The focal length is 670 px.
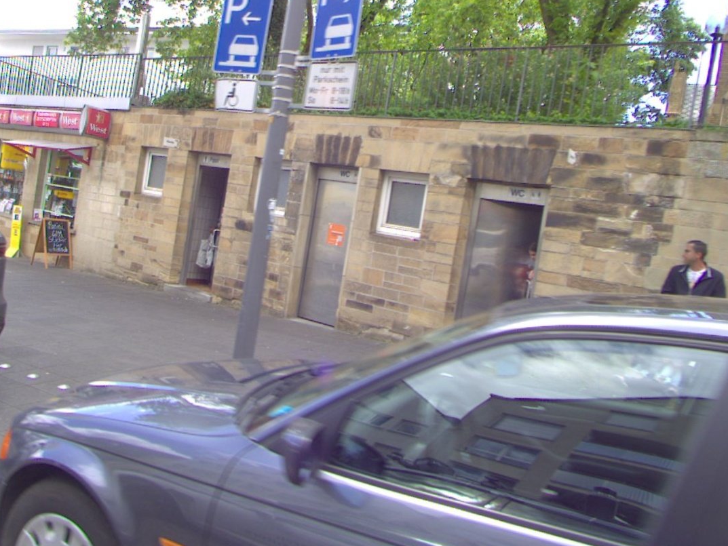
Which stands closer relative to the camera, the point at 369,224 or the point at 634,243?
the point at 634,243

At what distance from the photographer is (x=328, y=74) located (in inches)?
172

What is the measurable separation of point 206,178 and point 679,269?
8226 mm

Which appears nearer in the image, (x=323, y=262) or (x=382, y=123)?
(x=382, y=123)

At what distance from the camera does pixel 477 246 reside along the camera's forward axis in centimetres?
903

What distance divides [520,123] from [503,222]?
4.20ft

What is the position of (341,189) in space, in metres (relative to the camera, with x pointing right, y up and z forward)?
(-0.36, 1.23, 10.17)

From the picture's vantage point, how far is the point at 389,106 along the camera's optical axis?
1003cm

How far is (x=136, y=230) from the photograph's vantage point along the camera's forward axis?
40.5ft

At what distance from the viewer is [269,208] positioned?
10.8 metres

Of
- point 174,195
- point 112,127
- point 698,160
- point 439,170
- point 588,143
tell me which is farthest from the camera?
point 112,127

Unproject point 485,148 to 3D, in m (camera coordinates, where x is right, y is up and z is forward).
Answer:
(1.54, 1.54, 8.73)

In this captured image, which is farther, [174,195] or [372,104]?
[174,195]

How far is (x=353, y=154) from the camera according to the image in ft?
31.9

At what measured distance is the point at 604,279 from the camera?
7.92 meters

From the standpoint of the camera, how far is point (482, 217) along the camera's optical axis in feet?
29.5

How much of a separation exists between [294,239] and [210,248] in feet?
8.94

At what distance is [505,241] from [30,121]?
1092cm

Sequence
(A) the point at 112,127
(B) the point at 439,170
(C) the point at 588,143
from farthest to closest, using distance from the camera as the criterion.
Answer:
(A) the point at 112,127 > (B) the point at 439,170 > (C) the point at 588,143

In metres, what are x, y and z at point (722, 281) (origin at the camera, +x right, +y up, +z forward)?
(3.45, -0.08, 6.88)

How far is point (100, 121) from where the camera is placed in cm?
1258

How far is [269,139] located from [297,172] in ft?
2.70

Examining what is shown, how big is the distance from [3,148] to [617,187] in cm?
1387
